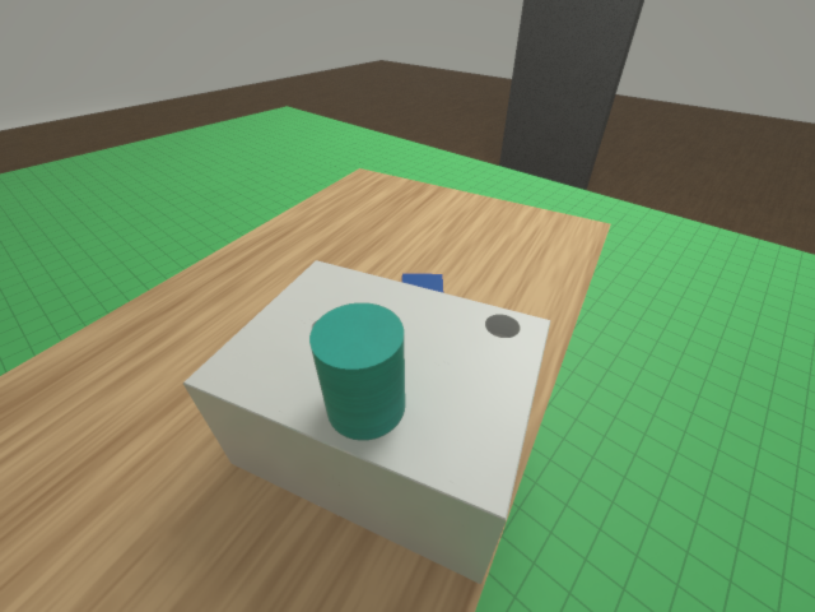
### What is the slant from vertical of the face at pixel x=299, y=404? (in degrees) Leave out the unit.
90

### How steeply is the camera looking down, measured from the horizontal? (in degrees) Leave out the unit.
40

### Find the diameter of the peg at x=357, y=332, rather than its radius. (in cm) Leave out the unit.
3.3

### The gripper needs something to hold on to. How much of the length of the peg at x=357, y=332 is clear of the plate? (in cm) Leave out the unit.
4.2

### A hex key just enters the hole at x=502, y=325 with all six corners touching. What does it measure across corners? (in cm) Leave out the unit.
1.8

